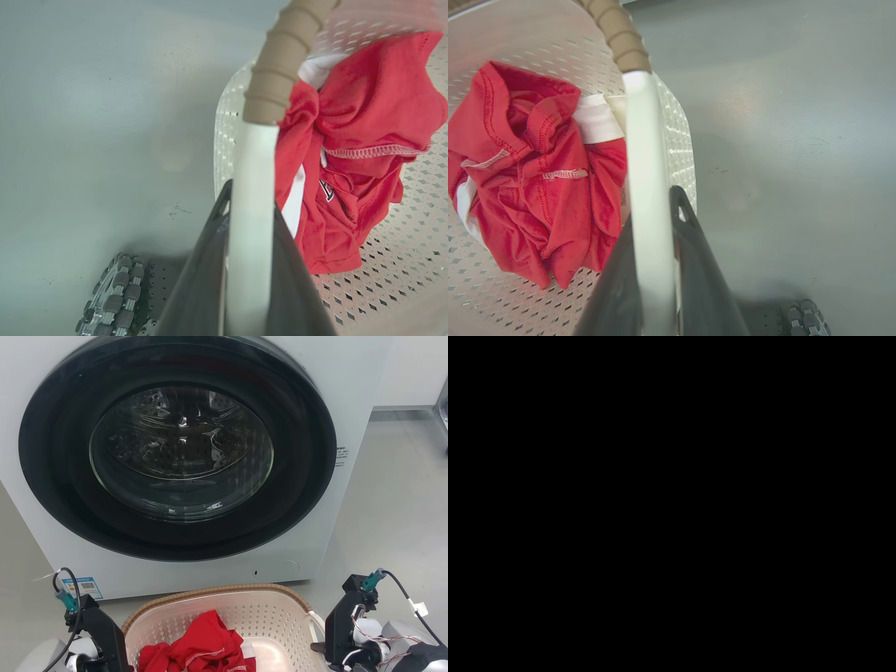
lens-to-spot at pixel 218,70 distance: 34.4cm
the spot at pixel 123,69 range from camera: 33.4cm
farthest of the spot at pixel 1,21 and the spot at pixel 119,239: the spot at pixel 119,239
the spot at pixel 190,33 depth estimate: 32.4cm
